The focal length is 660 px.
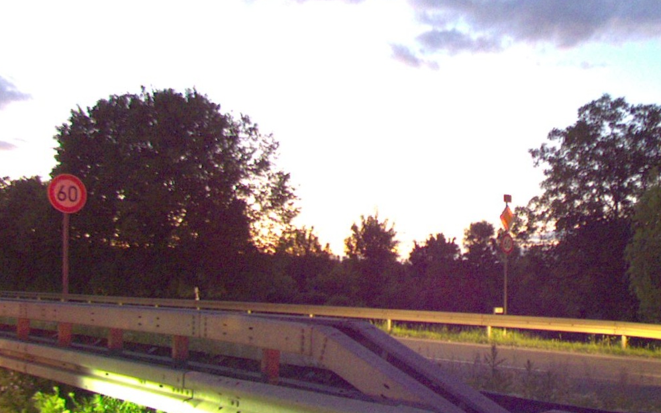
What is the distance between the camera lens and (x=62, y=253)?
45.3 metres

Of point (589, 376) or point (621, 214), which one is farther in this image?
point (621, 214)

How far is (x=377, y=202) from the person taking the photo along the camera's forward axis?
43303 mm

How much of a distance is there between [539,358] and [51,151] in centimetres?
3510

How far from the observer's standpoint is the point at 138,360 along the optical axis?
21.0ft

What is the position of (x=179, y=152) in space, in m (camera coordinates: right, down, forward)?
(-7.08, -2.46, 33.41)

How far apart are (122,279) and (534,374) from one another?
34.9 m

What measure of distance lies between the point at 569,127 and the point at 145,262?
951 inches

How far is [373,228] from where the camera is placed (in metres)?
42.1

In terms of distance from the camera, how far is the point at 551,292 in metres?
35.5

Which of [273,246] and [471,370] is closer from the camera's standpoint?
[471,370]

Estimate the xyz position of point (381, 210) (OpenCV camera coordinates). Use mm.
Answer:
(3520, 266, 44528)

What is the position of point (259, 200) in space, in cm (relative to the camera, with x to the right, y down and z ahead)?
(-348, -28, 3457)

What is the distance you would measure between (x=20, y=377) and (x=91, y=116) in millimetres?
35374

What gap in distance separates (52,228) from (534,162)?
101 ft

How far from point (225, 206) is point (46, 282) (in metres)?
21.9

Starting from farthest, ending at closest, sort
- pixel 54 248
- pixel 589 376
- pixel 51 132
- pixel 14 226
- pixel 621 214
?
pixel 14 226 → pixel 54 248 → pixel 51 132 → pixel 621 214 → pixel 589 376

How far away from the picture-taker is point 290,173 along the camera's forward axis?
4035 cm

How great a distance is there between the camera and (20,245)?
1992 inches

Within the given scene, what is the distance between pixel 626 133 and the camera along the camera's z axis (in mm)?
32390

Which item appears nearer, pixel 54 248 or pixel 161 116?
pixel 161 116

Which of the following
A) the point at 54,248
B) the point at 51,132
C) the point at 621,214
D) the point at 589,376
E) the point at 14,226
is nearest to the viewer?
the point at 589,376

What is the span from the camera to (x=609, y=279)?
3049cm
